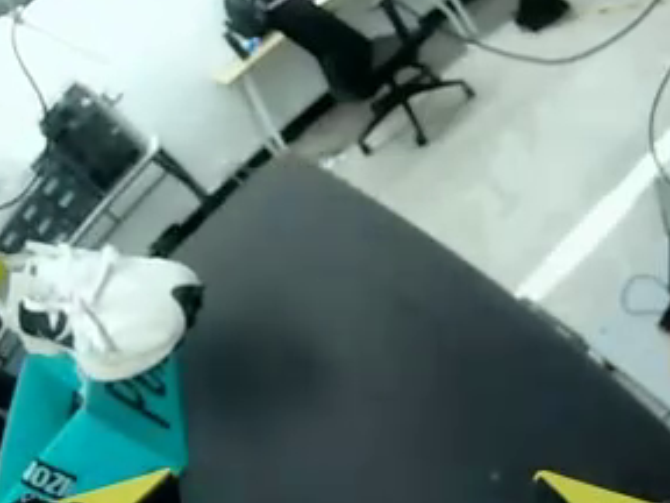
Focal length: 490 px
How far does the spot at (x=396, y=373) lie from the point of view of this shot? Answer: 0.46 m.
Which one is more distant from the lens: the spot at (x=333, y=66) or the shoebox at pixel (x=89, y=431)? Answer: The spot at (x=333, y=66).
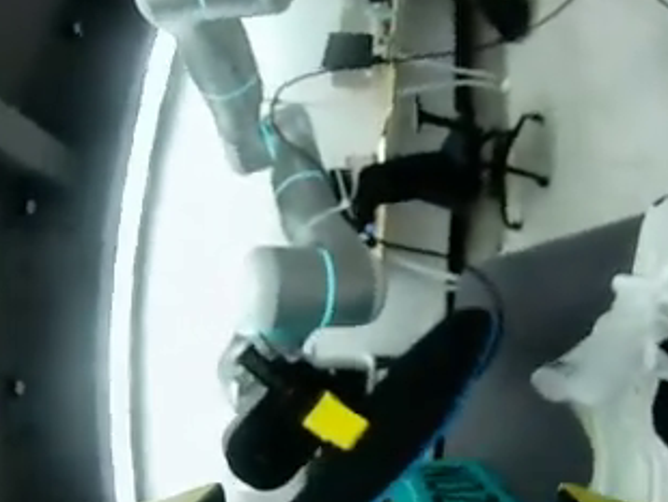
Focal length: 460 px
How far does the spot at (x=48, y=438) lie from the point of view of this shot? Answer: 2.79 m.
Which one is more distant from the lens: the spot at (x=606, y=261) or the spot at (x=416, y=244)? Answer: The spot at (x=416, y=244).
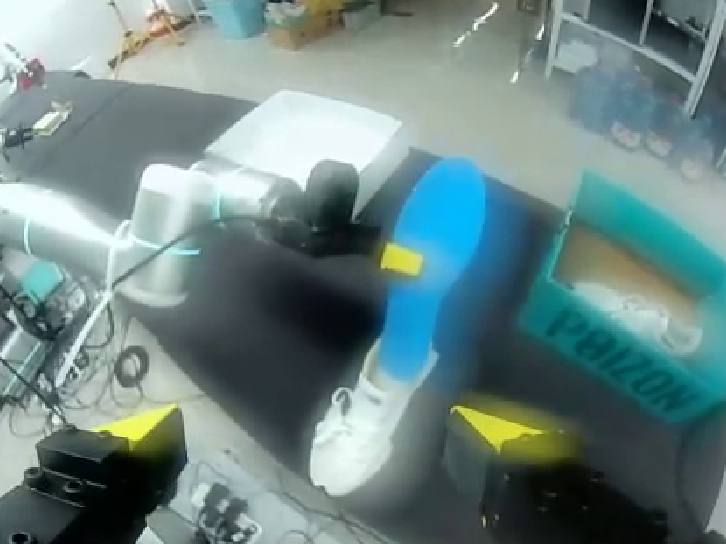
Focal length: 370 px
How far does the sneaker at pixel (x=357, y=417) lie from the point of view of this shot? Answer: 0.45 m.
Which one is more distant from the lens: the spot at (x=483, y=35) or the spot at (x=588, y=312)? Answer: The spot at (x=483, y=35).
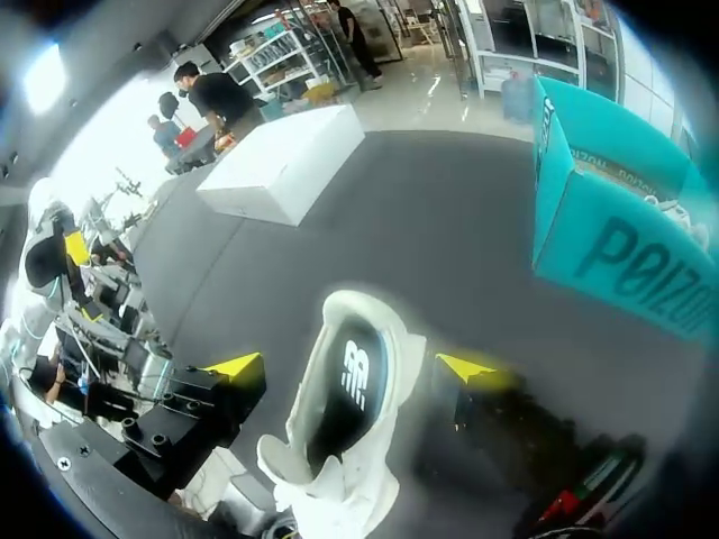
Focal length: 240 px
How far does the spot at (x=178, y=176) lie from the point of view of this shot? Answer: 1.45 m.
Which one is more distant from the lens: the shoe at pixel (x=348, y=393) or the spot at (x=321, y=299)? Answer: The spot at (x=321, y=299).
